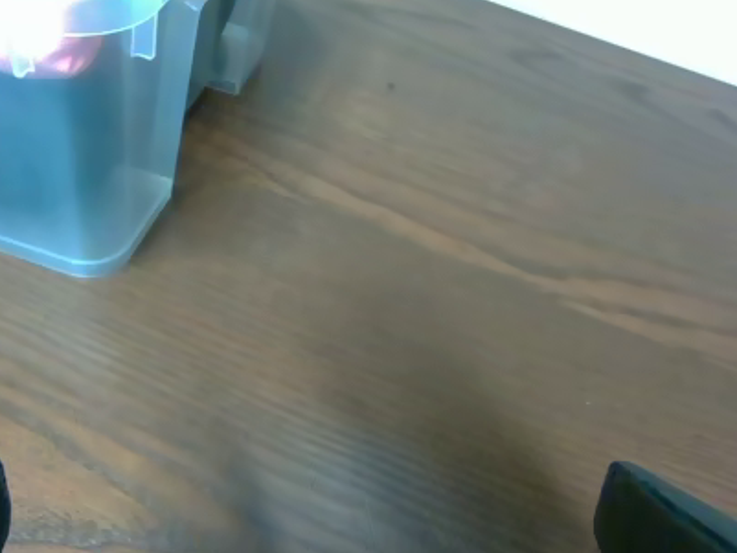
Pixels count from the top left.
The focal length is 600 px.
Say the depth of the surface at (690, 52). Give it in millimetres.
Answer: ~548 mm
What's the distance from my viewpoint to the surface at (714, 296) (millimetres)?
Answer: ~351 mm
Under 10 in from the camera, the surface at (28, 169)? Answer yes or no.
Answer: yes
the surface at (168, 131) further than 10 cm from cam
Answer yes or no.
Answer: yes
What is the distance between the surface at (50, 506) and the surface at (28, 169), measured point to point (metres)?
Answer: ~0.12 m
